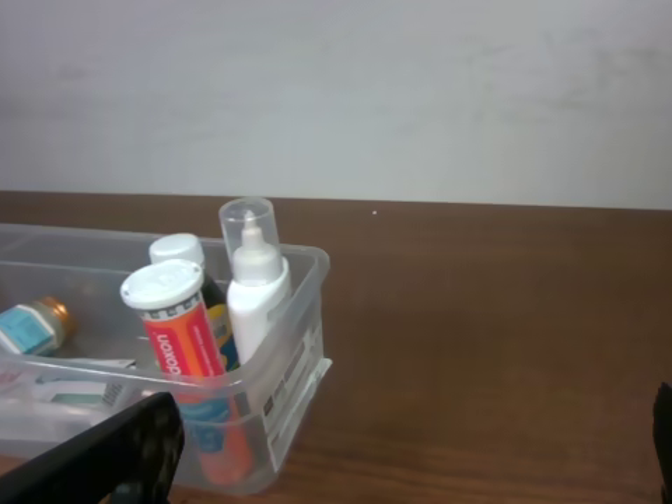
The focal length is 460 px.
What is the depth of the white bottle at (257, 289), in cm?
27.6
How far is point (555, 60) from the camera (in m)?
0.540
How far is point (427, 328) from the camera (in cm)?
39.2
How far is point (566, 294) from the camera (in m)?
0.432
